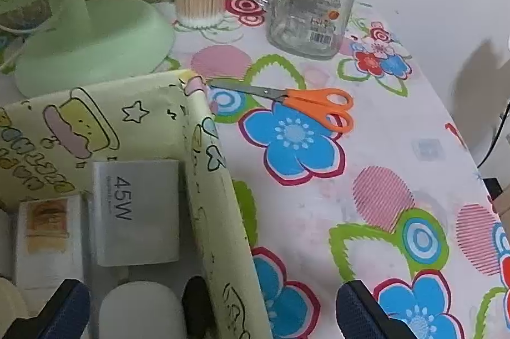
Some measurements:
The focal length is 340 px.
A gripper closing on the white charger near 136,195 needs an opening of about 45 mm.
Relative to the camera, the white charger near 136,195 sits at a depth of 172 mm.
